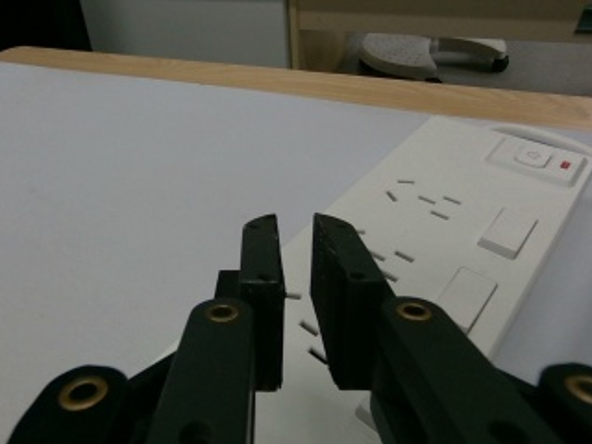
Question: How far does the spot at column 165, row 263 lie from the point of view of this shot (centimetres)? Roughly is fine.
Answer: 20 centimetres

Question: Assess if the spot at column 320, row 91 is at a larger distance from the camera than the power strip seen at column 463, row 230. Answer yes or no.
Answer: Yes

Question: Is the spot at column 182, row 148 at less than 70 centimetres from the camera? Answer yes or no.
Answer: Yes

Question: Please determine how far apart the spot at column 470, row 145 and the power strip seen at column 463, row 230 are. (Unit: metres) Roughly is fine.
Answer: 0.07 metres

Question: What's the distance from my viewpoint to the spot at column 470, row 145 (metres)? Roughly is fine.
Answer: 0.22 metres

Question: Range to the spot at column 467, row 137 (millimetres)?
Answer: 227 millimetres

